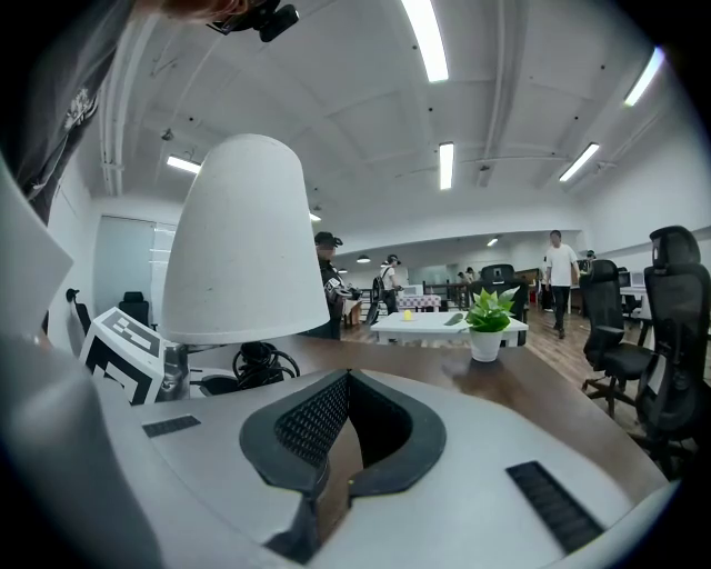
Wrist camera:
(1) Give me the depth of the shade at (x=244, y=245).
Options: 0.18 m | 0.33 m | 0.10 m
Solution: 0.10 m
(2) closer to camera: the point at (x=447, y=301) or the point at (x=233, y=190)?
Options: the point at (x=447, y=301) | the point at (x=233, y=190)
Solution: the point at (x=233, y=190)
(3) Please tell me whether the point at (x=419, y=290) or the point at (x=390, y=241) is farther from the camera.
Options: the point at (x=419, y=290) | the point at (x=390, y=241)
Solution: the point at (x=390, y=241)
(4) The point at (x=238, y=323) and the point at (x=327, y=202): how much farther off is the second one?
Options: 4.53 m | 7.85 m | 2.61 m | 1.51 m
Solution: 4.53 m
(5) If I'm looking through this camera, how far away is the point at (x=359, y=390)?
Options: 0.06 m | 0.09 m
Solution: 0.09 m
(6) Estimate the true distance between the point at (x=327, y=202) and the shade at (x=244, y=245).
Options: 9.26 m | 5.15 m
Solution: 5.15 m
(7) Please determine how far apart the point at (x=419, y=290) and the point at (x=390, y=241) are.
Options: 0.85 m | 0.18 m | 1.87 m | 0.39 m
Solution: 1.87 m
